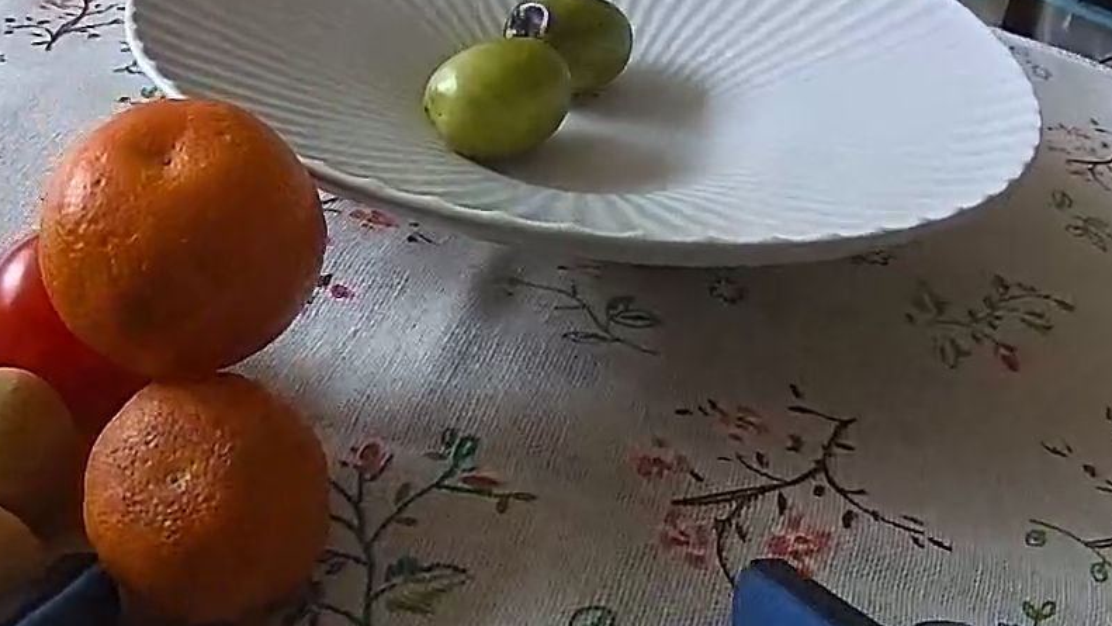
Q: Hey, quick question: would the top orange located at <182, 224> be too wide for the gripper if the fingers open to 0.02 meters? Yes or no?
A: Yes.
Q: To get to the top orange located at <182, 224>, must the white ribbed bowl located at <806, 103> move right or left in the picture?
A: left
Q: For moving the white ribbed bowl located at <806, 103> to the top orange located at <182, 224>, state the direction in the image: up or down.
A: down
Q: Is the top orange located at <182, 224> farther from or closer to the camera than the white ribbed bowl located at <806, 103>? State which.
A: closer
